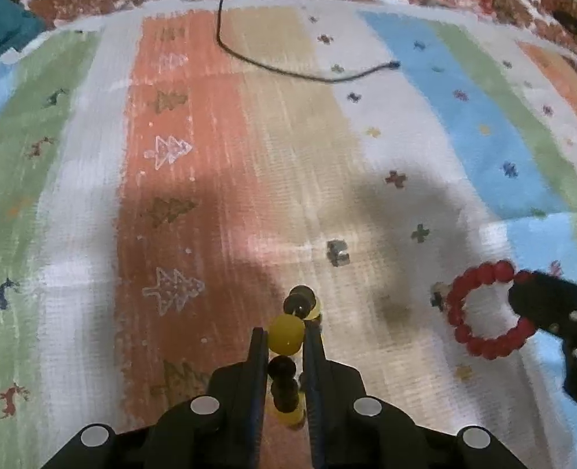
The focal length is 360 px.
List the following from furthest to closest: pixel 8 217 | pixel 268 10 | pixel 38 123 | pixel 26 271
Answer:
pixel 268 10 > pixel 38 123 > pixel 8 217 > pixel 26 271

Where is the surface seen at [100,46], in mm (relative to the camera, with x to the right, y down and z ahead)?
(-246, -253, 377)

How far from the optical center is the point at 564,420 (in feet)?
0.64

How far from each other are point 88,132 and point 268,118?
0.588 ft

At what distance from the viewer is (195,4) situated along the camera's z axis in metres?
0.44

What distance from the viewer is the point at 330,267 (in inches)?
10.03

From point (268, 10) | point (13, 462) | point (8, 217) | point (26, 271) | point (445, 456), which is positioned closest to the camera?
point (445, 456)

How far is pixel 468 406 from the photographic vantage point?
208 millimetres

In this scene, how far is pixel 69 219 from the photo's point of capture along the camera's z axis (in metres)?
0.25

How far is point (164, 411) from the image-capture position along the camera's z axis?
18.9 centimetres

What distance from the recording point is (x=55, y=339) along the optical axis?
0.20 metres

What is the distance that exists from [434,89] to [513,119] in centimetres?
11.7

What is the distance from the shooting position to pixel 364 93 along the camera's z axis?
14.15 inches

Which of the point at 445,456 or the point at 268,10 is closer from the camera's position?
the point at 445,456

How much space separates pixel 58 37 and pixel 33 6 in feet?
0.64

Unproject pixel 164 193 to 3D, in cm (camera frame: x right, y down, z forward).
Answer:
(-10.0, -3.3, 27.3)

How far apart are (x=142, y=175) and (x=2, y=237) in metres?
0.14

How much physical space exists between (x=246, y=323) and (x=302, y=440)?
8.5cm

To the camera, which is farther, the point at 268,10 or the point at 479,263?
the point at 268,10

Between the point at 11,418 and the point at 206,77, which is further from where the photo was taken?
the point at 206,77

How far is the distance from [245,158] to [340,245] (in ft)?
0.36

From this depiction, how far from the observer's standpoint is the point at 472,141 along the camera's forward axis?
339 millimetres

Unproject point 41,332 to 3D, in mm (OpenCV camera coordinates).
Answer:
(-177, 67, 203)
